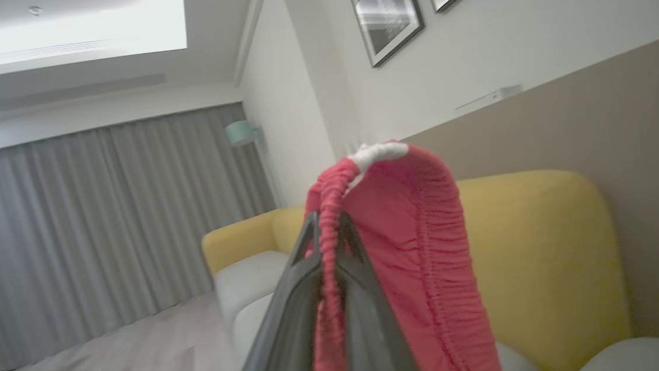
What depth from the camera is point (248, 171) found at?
141.69 inches

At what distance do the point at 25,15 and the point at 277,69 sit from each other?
1.78 m

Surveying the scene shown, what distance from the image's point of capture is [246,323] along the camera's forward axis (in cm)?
117.7

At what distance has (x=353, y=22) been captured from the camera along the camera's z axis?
70.60 inches

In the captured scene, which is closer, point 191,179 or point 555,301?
point 555,301

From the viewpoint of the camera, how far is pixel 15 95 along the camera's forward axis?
2.50m

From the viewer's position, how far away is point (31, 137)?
2.72 metres

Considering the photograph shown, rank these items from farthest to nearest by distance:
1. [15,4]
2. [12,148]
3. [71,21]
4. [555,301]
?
[12,148], [71,21], [15,4], [555,301]

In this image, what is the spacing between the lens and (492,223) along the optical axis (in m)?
0.68

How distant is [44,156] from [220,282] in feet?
7.98

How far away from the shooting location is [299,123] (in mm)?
2248

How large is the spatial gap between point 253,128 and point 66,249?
223.7 cm

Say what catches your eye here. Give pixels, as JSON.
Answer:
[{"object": "garment", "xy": [415, 255]}]

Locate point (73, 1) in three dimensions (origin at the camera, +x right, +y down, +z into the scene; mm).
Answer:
(-1784, -1286, 1927)

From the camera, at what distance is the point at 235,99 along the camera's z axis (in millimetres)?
3615

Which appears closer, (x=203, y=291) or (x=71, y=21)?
(x=71, y=21)

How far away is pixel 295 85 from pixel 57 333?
3253mm

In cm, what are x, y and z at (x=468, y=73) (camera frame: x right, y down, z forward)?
(58.6, -47.2, 122.6)
